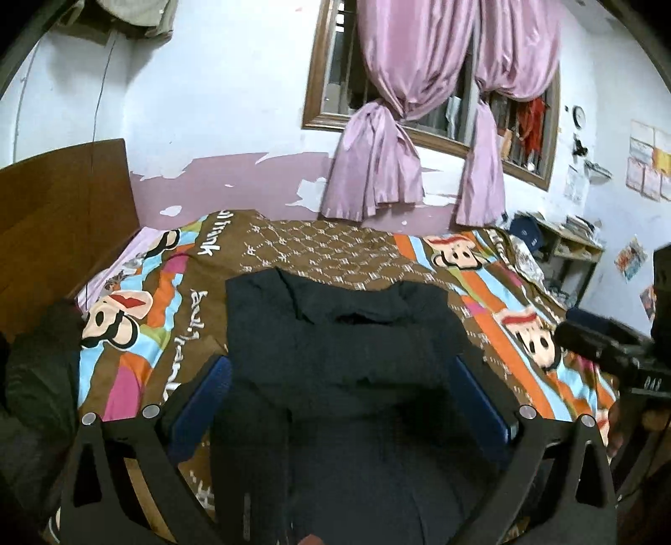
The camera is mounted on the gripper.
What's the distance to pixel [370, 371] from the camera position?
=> The camera is 15in from pixel [370, 371].
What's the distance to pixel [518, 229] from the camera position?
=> The camera is 51in from pixel [518, 229].
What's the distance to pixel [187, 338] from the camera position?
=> The camera is 18in from pixel [187, 338].
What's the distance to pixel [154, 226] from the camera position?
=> The camera is 42in from pixel [154, 226].
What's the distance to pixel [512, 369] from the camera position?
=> The camera is 18in from pixel [512, 369].
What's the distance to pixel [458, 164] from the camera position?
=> The camera is 47in from pixel [458, 164].
